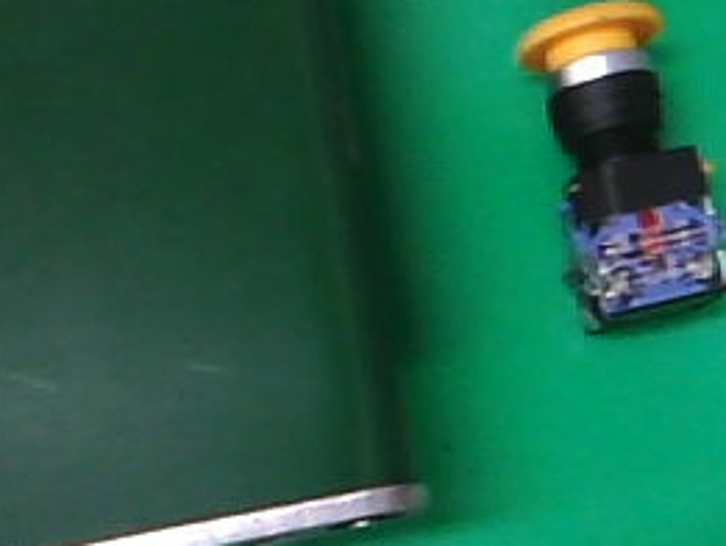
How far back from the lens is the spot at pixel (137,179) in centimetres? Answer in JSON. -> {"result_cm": 28.5}
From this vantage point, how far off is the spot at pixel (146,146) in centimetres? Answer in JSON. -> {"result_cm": 28.6}
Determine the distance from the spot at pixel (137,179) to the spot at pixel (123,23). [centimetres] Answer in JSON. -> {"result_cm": 3.4}
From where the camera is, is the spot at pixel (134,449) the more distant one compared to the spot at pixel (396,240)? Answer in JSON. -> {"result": false}
